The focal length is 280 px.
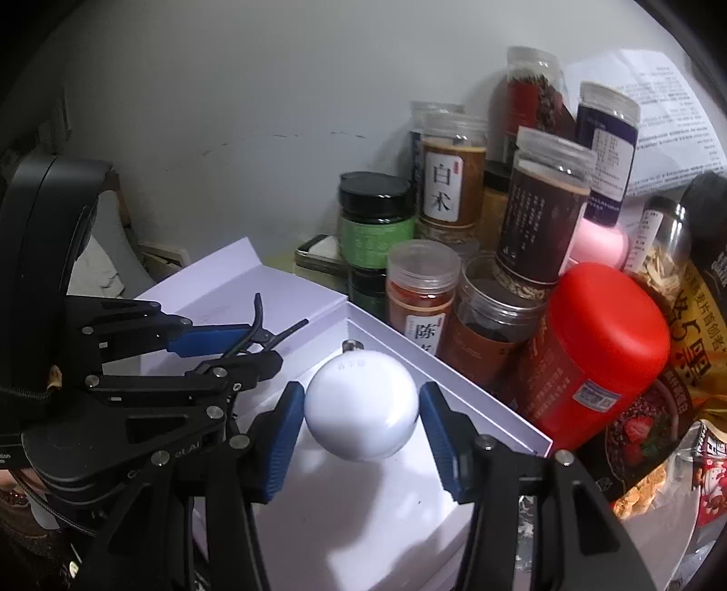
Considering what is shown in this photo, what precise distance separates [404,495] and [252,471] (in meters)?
0.17

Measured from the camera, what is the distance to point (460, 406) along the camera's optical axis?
0.21 m

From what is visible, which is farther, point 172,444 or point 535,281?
point 535,281

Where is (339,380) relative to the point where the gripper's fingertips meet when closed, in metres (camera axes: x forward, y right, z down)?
(-0.020, -0.009, -0.010)

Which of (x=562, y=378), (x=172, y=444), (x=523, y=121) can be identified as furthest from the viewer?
(x=523, y=121)

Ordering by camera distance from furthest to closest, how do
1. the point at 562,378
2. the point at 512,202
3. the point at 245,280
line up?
the point at 245,280
the point at 512,202
the point at 562,378

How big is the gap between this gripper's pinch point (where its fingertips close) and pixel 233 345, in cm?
8.0

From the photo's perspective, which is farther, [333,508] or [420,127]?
[420,127]

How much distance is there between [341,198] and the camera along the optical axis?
0.786 feet

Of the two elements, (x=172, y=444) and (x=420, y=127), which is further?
(x=420, y=127)

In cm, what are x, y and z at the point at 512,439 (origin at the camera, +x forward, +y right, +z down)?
(18.1, 12.0, 9.8)

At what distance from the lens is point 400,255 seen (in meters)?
0.22

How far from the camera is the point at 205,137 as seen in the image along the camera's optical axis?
414mm

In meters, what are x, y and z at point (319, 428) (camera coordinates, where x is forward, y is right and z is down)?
(0.104, -0.016, 0.046)

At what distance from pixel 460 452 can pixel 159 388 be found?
109 mm

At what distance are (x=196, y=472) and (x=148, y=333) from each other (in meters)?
0.10

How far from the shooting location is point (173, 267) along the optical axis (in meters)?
0.75

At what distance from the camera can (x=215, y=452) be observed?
66 millimetres

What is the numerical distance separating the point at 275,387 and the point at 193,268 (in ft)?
0.83

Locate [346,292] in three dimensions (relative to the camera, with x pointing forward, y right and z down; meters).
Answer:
(0.367, -0.018, -0.029)

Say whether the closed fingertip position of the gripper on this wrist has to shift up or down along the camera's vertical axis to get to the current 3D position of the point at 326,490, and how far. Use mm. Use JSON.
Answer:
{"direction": "down", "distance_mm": 103}

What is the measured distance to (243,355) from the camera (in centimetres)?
14.2

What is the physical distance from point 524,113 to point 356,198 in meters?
0.18

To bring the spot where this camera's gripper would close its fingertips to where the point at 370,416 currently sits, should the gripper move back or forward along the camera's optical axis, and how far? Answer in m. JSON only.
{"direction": "back", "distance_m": 0.029}

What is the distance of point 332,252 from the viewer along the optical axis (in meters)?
0.39

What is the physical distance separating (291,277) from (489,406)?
26.5cm

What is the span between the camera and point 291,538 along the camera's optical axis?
158 millimetres
